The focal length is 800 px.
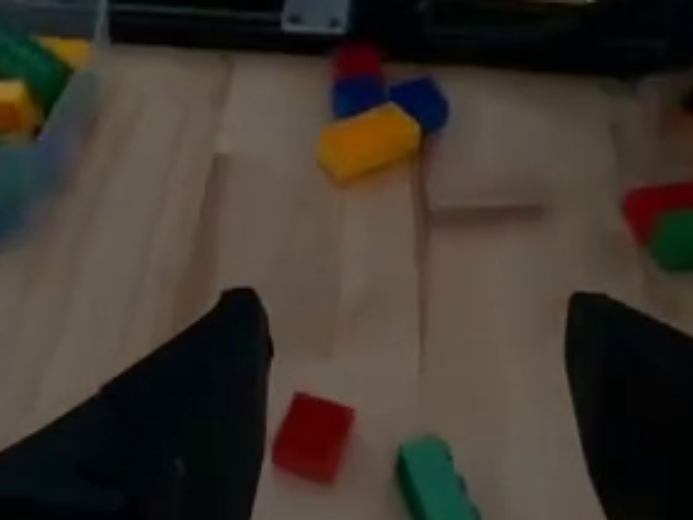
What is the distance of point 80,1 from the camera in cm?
54.9

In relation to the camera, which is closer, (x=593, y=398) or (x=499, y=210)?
(x=593, y=398)

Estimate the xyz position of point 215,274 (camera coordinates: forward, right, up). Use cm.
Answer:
(47.3, -7.7, -0.8)

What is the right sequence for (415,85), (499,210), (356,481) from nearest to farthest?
(356,481), (499,210), (415,85)

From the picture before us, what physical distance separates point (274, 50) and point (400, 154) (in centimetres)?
15.1

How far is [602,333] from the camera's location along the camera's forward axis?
0.304 feet

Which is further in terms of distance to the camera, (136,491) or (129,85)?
(129,85)

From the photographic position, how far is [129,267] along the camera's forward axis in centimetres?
47.5

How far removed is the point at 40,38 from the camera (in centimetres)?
56.5

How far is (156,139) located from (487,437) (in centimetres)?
29.7

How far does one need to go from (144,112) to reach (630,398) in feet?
1.706

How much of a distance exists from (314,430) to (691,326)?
0.760ft

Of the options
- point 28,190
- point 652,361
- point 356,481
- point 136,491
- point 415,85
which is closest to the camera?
point 136,491

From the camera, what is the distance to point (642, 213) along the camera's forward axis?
496mm

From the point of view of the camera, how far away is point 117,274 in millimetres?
470

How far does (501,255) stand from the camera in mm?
491

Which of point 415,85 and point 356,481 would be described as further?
point 415,85

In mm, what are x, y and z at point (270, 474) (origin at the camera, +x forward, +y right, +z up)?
(397, -37, -103)

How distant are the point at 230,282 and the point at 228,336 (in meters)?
0.385

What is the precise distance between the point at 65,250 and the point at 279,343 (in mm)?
146

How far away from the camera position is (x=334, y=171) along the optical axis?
0.522 m

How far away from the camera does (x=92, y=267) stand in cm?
47.4

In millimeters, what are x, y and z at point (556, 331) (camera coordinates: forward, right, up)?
(457, 119, -40)
